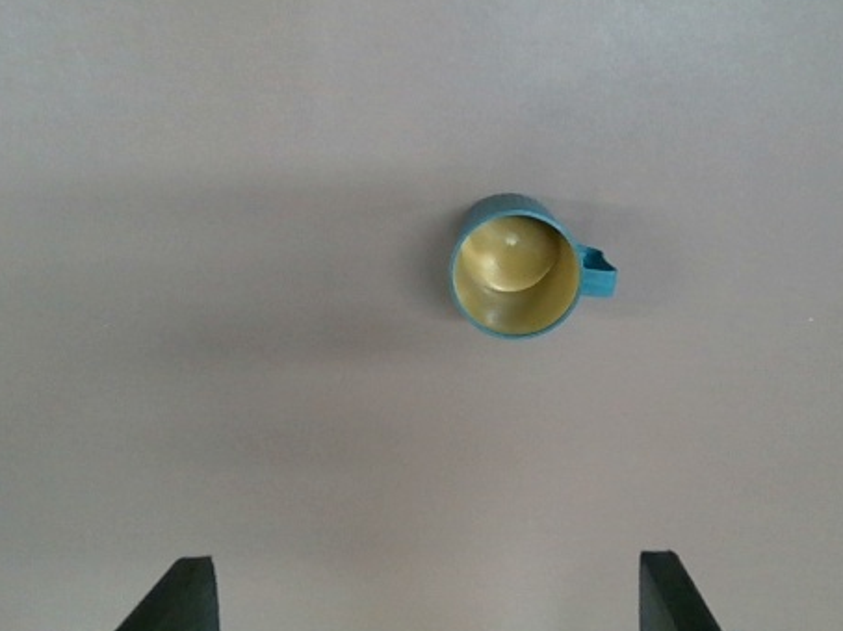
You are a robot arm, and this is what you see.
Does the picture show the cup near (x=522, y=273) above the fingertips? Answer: Yes.
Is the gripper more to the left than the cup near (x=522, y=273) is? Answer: Yes
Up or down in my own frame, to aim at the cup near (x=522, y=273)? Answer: Move up in the image.
